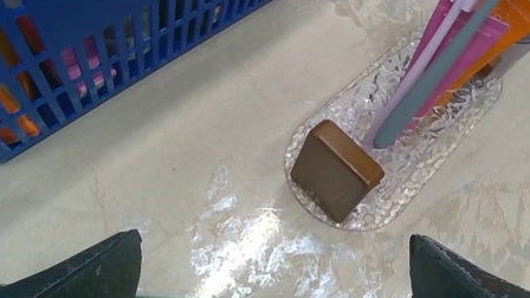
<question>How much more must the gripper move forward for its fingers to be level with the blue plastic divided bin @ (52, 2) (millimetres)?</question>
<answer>approx. 162 millimeters</answer>
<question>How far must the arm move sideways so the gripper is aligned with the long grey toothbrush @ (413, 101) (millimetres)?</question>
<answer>right: 89 millimeters</answer>
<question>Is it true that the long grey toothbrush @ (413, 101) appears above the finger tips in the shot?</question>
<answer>yes</answer>
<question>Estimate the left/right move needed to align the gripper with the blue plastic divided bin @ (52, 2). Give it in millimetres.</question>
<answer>left: 129 millimeters</answer>
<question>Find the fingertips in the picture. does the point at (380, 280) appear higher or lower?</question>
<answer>lower</answer>
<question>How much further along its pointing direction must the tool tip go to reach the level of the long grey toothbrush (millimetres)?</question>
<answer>approx. 166 millimeters</answer>
